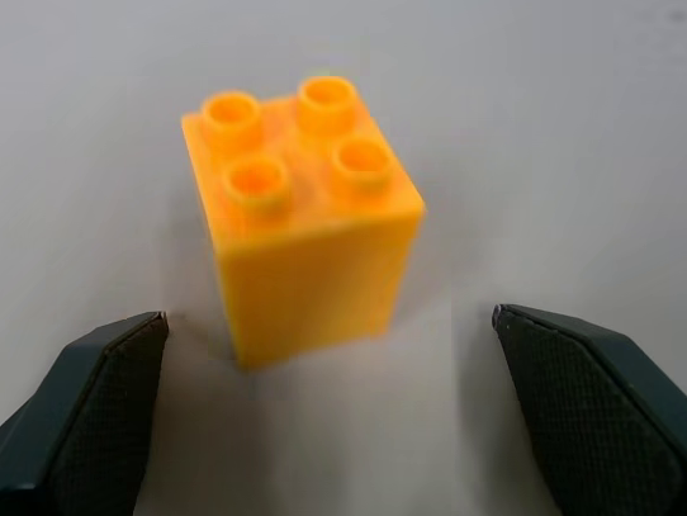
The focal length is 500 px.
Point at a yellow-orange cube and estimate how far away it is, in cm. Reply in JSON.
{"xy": [302, 216], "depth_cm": 7.8}
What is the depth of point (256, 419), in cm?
9.9
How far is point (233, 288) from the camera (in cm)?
8.1
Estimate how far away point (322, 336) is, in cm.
10.1
